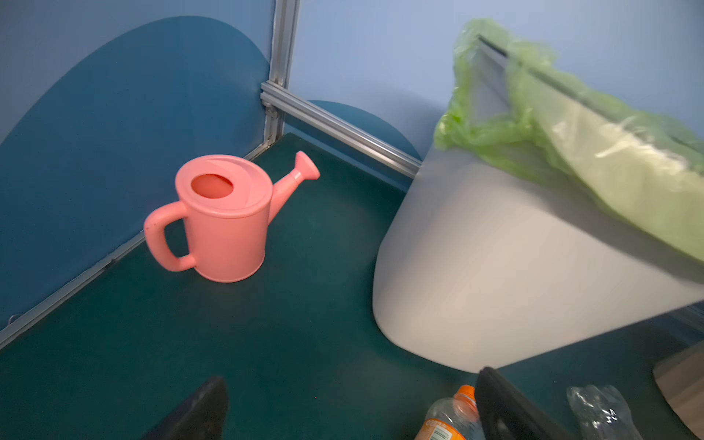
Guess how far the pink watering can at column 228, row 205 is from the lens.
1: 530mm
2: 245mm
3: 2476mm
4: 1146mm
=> 2: 245mm
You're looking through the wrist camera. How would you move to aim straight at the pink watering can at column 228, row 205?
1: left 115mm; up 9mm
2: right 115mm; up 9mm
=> 1: left 115mm; up 9mm
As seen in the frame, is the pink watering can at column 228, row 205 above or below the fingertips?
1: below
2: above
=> 2: above
